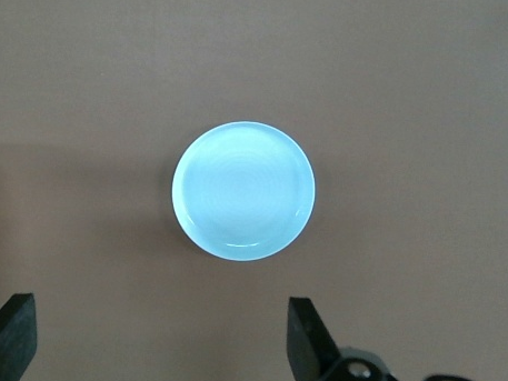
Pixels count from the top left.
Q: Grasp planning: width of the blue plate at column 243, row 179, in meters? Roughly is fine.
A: 0.19 meters.
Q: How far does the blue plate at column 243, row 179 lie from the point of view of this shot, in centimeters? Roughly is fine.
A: 57 centimeters.
